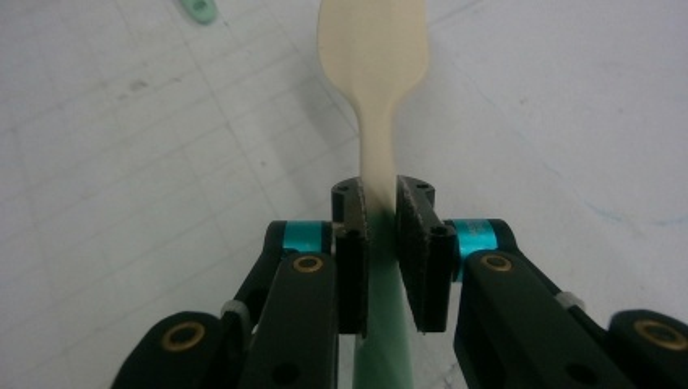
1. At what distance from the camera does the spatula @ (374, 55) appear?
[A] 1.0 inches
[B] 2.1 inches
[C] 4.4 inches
[C] 4.4 inches
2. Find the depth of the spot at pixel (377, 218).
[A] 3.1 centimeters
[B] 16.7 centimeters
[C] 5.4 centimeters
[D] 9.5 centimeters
[D] 9.5 centimeters
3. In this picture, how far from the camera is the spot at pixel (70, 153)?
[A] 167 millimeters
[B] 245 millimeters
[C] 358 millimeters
[A] 167 millimeters
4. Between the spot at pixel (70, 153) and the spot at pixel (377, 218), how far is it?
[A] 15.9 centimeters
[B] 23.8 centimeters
[A] 15.9 centimeters
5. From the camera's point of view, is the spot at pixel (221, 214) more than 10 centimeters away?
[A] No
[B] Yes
[B] Yes
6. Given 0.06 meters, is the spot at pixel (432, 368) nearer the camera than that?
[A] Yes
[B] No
[B] No
